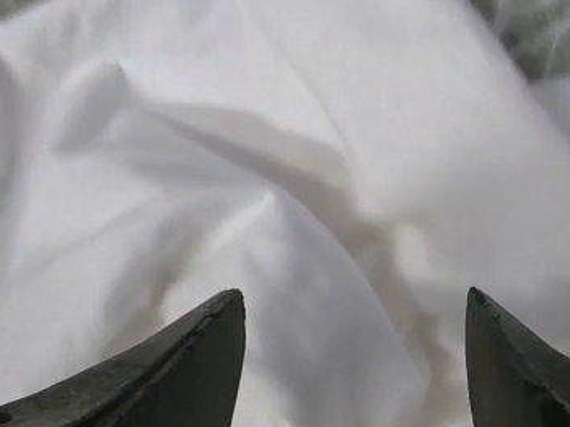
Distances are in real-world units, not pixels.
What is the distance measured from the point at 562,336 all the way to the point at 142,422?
0.408ft

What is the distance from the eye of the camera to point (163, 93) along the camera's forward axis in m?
0.24

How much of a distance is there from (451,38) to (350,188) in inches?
2.11

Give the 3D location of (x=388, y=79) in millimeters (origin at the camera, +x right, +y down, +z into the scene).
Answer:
(31, -39, 186)

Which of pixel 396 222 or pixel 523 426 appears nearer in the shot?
pixel 523 426

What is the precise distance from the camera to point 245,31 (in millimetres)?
218

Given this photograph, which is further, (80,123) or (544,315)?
(80,123)

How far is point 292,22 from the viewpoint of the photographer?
8.07 inches

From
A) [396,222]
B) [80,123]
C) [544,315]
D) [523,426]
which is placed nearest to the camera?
[523,426]

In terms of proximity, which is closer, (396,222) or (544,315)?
(544,315)

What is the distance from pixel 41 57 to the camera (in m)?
0.26

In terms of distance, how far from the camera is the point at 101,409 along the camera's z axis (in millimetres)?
83

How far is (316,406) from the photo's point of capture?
169 mm

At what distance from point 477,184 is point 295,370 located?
71 mm

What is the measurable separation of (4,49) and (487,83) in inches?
7.41

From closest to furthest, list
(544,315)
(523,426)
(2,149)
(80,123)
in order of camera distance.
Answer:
(523,426) → (544,315) → (80,123) → (2,149)

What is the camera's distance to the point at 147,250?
193 millimetres

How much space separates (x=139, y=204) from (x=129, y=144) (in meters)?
0.03

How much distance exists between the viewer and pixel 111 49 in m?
0.25

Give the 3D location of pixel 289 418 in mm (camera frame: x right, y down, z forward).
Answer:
(1, 53, 166)

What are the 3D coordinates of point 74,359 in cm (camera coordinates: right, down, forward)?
(-6.1, 4.3, 19.7)

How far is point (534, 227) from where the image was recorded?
0.17 meters

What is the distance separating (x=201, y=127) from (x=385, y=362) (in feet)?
0.34
